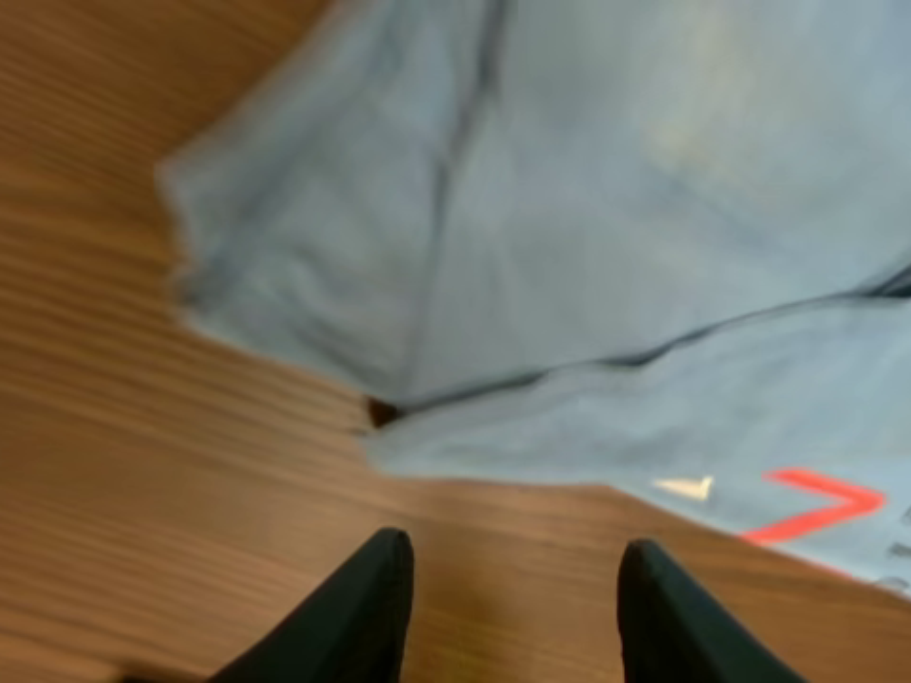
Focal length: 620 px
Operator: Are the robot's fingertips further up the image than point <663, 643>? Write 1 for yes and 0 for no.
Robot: 1
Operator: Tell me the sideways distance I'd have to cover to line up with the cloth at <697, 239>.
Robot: right by 5.2cm
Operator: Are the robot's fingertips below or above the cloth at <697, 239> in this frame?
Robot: below
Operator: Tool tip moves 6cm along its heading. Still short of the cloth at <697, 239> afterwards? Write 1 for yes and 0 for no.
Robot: 1
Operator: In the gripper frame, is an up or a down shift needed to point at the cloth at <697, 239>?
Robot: up
